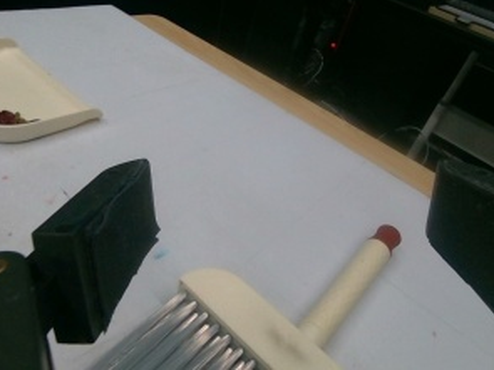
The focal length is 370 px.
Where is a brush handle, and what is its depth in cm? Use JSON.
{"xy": [324, 320], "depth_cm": 23.4}
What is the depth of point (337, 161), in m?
0.41
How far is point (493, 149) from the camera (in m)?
1.50
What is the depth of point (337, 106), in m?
2.08
